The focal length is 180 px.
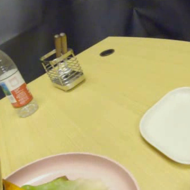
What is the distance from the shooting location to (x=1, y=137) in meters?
0.393

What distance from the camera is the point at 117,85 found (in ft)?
1.514

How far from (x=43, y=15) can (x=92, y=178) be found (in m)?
0.827

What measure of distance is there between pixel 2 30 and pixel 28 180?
73.6 centimetres

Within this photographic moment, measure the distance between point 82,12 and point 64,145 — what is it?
2.693ft

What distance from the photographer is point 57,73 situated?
0.478 metres

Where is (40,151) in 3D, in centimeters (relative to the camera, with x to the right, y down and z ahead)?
(-9.6, 12.4, 32.0)

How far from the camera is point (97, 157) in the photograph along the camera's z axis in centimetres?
24.2

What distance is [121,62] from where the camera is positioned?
57.4cm

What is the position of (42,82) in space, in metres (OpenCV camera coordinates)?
(-0.193, -0.053, 0.645)

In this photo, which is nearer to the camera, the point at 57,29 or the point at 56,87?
the point at 56,87

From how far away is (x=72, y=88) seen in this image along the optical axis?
1.716ft

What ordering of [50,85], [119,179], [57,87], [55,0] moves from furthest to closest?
[55,0]
[50,85]
[57,87]
[119,179]

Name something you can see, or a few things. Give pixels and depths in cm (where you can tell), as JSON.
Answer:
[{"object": "wire holder", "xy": [63, 69]}, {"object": "bottle", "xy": [13, 82], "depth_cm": 40.9}, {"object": "white tray", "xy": [187, 124]}, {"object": "desk", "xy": [117, 118], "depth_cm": 35.4}]

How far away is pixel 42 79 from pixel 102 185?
0.539 m

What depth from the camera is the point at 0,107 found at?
55.8 cm

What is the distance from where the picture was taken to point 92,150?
0.296 metres

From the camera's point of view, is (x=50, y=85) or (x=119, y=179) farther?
(x=50, y=85)
